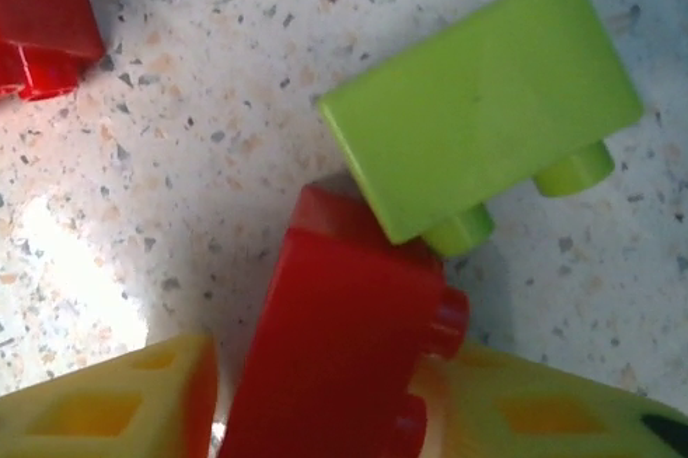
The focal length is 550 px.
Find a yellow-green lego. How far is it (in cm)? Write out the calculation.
Location: (514, 94)
Opposite edges: (360, 188), (616, 54)
Apparent span = sqrt((616 - 360)^2 + (188 - 54)^2) = 289 px
Physical span ≈ 3.1 cm
Depth = focal length * physical span / apparent span = 550 * 3.1 / 289 = 5.9 cm
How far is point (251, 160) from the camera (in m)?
0.094
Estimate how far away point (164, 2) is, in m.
0.092
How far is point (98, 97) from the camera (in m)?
0.095
